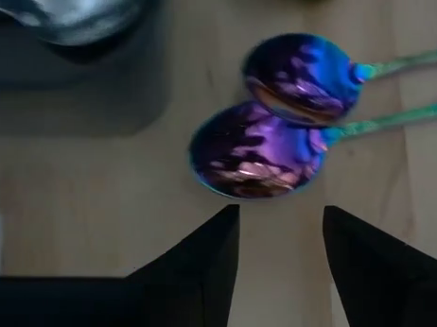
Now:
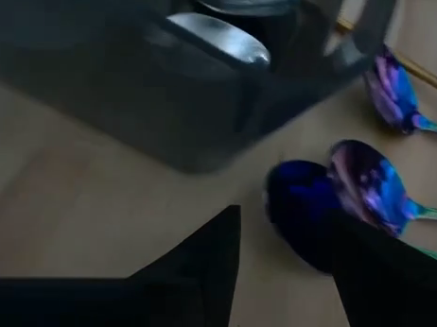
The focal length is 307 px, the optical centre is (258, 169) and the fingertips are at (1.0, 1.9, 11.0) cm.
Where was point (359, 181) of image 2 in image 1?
[277, 81]
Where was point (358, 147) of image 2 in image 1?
[265, 46]
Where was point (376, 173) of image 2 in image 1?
[299, 60]
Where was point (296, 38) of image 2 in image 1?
out of view
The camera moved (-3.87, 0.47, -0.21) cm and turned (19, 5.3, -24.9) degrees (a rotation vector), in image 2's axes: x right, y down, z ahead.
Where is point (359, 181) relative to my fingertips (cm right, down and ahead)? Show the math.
In image 1: (277, 81)
Lens distortion: small
With the camera's turn undone = (277, 81) rotated by (-19, -5.3, 24.9) degrees = (262, 192)
Disparity in x = 262 - 359 = -97 px
Pixels from centre = 262 - 258 = 4 px
Depth = (focal length · move right - pixels from centre · move ahead) / disparity = (307 · (-3.87) - 4 · (-0.21)) / (-97) = (-1188.09 - (-0.84)) / (-97) = -1187.25 / (-97) = 12.2 cm
Right of the camera = (x - centre x) · depth / focal length = (359 - 258) · 12.2 / 307 = 4.0 cm
Down from the camera = (y - centre y) · depth / focal length = (181 - 169) · 12.2 / 307 = 0.5 cm
Offset = (right, down, depth) - fingertips = (4.0, 0.5, 12.2) - (1.0, 1.9, 11.0) = (3.0, -1.4, 1.2) cm
Between the fingers? no
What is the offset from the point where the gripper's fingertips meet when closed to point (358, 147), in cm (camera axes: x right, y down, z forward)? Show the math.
In image 1: (265, 46)
Lens distortion: small
With the camera's turn undone = (265, 46) rotated by (-19, -5.3, 24.9) degrees = (264, 158)
Disparity in x = 264 - 358 = -94 px
Pixels from centre = 264 - 258 = 6 px
Depth = (focal length · move right - pixels from centre · move ahead) / disparity = (307 · (-3.87) - 6 · (-0.21)) / (-94) = (-1188.09 - (-1.26)) / (-94) = -1186.83 / (-94) = 12.6 cm
Right of the camera = (x - centre x) · depth / focal length = (358 - 258) · 12.6 / 307 = 4.1 cm
Down from the camera = (y - centre y) · depth / focal length = (147 - 169) · 12.6 / 307 = -0.9 cm
Offset = (right, down, depth) - fingertips = (4.1, -0.9, 12.6) - (1.0, 1.9, 11.0) = (3.1, -2.8, 1.6) cm
Between the fingers? no
